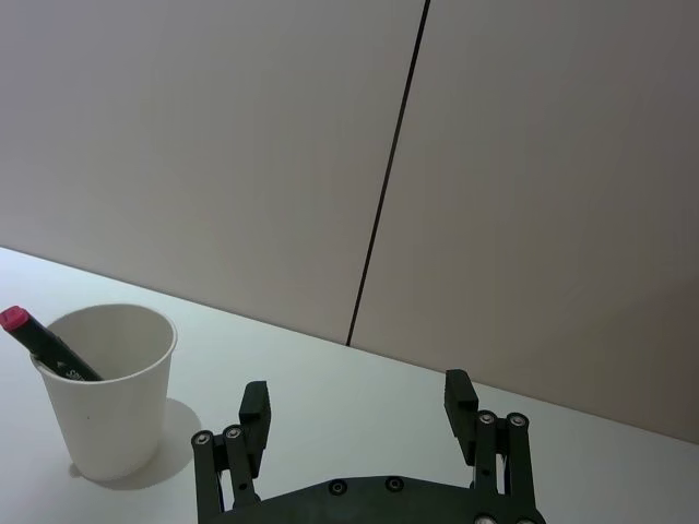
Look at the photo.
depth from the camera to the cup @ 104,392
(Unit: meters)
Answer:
0.264 metres.
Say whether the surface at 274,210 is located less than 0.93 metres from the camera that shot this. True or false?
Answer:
True.
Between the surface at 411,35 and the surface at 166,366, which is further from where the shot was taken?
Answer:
The surface at 411,35.
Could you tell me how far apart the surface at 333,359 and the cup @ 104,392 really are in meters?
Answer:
0.275 metres.
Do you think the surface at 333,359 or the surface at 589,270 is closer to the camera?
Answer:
The surface at 589,270.
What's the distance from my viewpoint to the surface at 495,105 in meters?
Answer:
0.376 metres.
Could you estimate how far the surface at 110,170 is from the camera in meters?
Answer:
0.491 metres.
